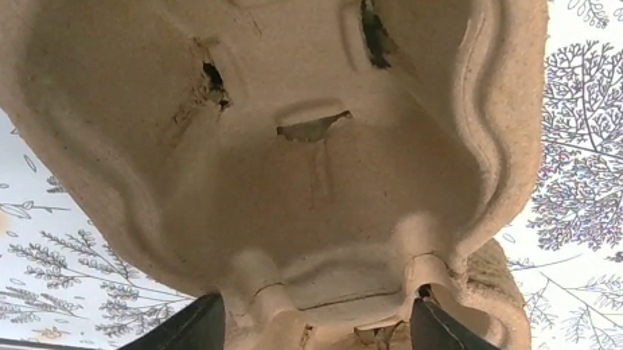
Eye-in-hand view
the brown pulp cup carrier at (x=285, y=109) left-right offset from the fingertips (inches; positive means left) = +0.4
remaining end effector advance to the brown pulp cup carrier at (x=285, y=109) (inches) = 1.8
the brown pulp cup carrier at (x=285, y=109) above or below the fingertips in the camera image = above
